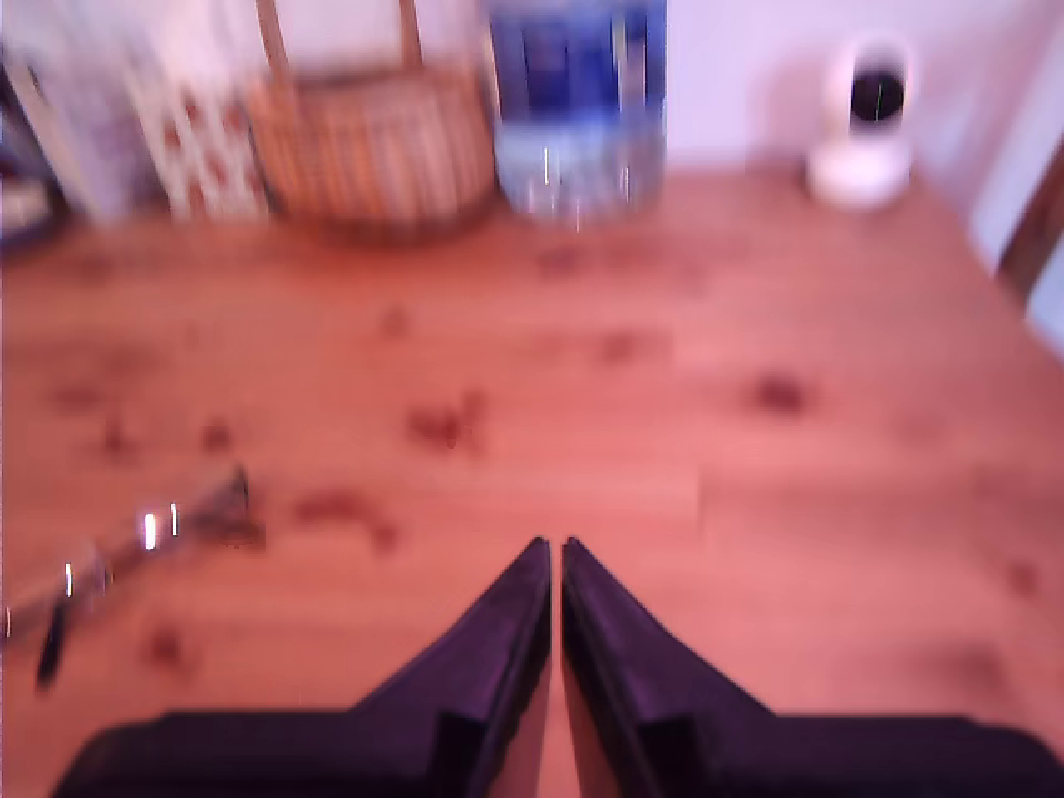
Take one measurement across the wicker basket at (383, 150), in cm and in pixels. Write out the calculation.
True span ≈ 19.4 cm
Edge pixels: (251, 118), (486, 118)
Span in pixels = 486 − 251 = 235 px
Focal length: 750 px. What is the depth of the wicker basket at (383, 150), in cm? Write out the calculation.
Distance = focal length × true span / span in pixels = 750 × 19.4 / 235 = 61.9 cm
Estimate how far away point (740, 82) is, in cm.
69.4
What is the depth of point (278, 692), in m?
0.30
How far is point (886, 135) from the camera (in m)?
0.60
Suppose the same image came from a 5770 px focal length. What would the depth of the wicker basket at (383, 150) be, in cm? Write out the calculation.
Distance = focal length × true span / span in pixels = 5770 × 19.4 / 235 = 476.3 cm
